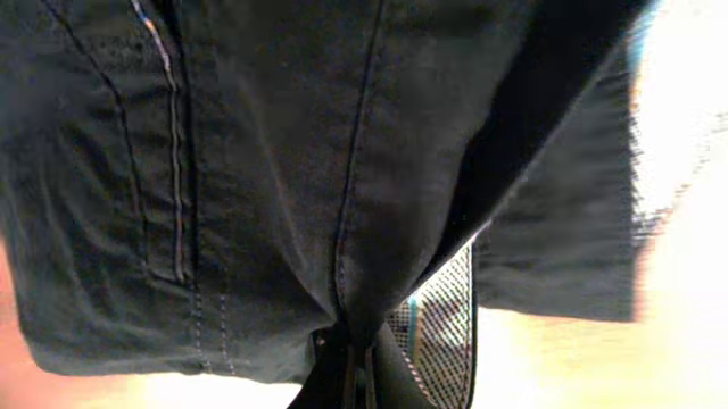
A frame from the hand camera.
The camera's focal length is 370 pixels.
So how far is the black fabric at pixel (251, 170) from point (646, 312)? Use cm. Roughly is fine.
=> 16 cm
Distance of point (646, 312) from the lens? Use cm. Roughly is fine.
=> 14 cm
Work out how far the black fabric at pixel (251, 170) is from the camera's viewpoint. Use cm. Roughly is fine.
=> 14 cm
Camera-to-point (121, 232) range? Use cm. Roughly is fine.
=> 16 cm
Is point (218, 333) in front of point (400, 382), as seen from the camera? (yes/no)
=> no
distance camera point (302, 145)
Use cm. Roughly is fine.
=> 13 cm
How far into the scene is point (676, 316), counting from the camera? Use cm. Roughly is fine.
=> 14 cm
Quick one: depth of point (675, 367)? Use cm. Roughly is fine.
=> 15 cm
